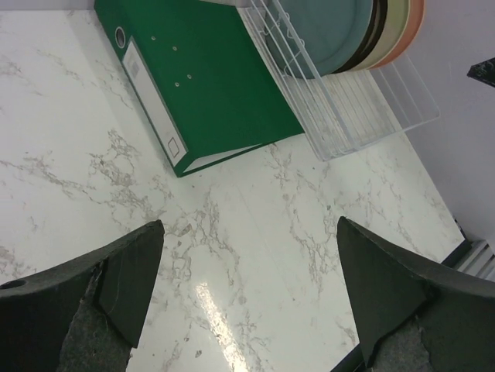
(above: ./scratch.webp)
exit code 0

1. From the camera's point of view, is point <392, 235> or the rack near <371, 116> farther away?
The rack near <371, 116>
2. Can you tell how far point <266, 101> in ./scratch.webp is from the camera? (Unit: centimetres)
Approximately 57 cm
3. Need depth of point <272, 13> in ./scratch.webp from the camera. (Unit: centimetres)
Approximately 60 cm
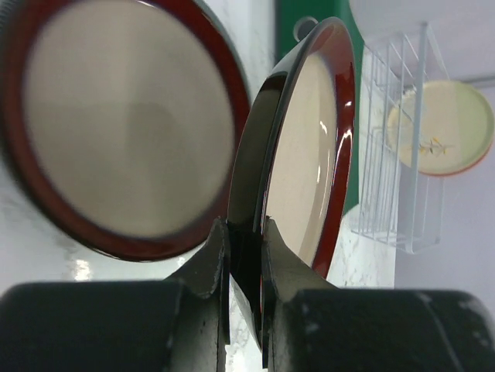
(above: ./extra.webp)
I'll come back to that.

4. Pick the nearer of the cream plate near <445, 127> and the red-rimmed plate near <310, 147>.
The red-rimmed plate
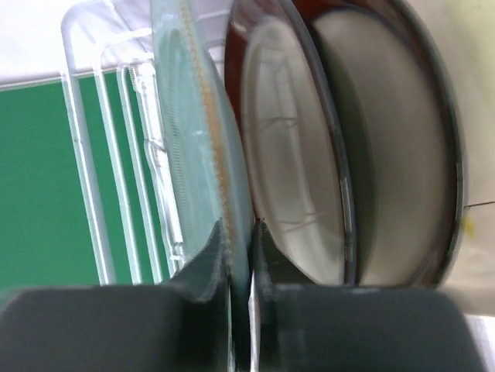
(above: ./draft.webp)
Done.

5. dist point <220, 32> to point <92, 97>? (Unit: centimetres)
Approximately 14 cm
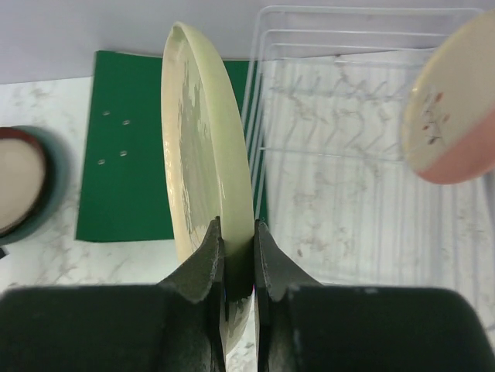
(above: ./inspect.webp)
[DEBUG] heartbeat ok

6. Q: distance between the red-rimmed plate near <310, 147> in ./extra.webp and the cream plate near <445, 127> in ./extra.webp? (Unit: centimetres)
Approximately 59 cm
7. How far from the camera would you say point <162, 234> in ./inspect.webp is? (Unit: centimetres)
Approximately 45 cm
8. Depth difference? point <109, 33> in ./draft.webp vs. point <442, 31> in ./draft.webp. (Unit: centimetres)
Approximately 8 cm
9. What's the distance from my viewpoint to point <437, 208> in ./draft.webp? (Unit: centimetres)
Approximately 12 cm
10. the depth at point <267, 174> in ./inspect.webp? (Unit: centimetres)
Approximately 50 cm
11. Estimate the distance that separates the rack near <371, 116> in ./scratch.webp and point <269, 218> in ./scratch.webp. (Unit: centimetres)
Approximately 41 cm
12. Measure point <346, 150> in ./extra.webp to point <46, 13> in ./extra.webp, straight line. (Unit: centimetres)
Approximately 24 cm
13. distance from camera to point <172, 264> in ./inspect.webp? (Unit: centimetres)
Approximately 48 cm
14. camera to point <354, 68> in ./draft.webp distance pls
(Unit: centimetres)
Approximately 16 cm
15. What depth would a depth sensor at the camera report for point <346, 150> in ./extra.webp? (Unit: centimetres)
Approximately 27 cm
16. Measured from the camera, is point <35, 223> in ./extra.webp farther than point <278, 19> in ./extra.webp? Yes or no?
No
